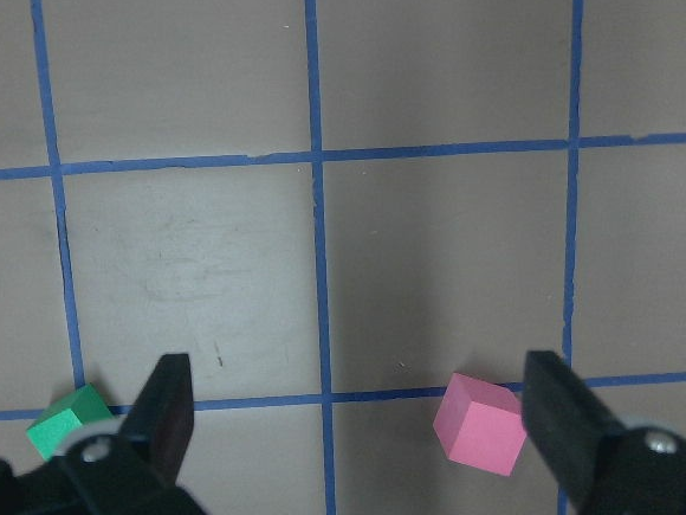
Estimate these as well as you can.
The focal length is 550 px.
The fingertips will meet the pink cube at pixel [477, 423] after a gripper-frame move of 123 millimetres to the right, 197 millimetres down and 297 millimetres forward.
Relative to where the gripper currently aims, the green cube at pixel [83, 407] lies 232 millimetres to the left and 193 millimetres down.
